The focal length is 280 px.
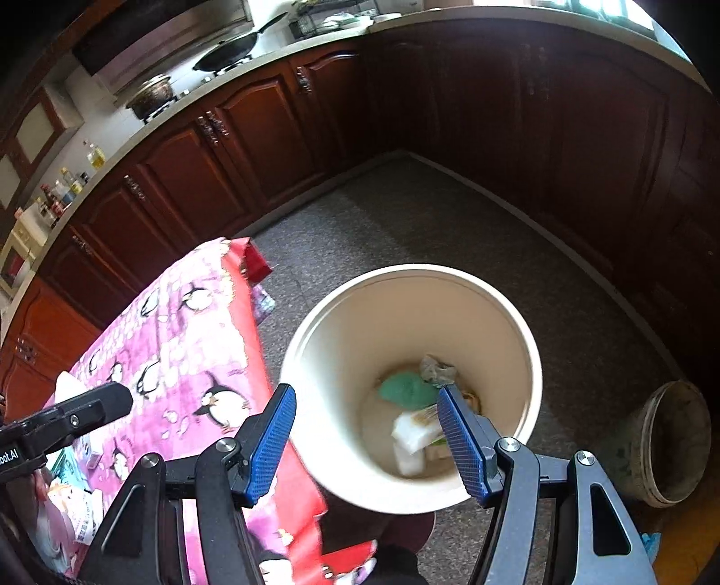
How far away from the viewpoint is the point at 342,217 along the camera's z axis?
3.792 feet

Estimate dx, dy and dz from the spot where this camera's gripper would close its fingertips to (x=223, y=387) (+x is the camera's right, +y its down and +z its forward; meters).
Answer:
(-0.119, 0.022, 0.082)

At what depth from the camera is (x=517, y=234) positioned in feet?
2.887

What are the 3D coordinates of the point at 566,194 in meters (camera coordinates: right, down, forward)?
(0.651, -0.399, 0.647)

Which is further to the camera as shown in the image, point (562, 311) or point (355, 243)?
point (355, 243)

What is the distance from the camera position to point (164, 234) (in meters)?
1.007

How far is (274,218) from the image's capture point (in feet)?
4.164

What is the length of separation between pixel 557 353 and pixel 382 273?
0.635m

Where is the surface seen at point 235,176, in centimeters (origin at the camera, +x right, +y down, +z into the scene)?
(-56.2, -63.3, 102.0)

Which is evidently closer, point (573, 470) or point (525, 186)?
point (573, 470)

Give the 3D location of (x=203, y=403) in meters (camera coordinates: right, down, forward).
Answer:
(-0.135, 0.071, 0.201)

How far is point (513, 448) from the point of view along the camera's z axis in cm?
6.8

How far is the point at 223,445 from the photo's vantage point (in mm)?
70

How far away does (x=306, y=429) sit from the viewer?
0.942ft

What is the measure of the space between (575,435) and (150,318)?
934 mm

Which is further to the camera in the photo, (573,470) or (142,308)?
(142,308)

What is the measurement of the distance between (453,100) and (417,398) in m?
1.022

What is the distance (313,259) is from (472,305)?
847mm

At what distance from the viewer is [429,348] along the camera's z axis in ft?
1.477

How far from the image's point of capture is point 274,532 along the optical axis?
0.392ft

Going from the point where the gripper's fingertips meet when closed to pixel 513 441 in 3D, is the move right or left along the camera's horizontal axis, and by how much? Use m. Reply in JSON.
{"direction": "right", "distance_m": 0.046}

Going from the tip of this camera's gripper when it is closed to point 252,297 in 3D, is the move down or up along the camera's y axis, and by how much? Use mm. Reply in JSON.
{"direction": "up", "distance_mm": 79}

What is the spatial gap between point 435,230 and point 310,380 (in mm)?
848

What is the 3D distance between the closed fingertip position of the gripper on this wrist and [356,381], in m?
0.320

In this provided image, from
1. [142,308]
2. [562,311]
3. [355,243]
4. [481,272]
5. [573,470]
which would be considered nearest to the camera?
[573,470]

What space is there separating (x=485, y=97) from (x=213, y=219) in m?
1.226

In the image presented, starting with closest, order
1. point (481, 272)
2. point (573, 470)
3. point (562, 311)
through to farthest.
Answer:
1. point (573, 470)
2. point (562, 311)
3. point (481, 272)
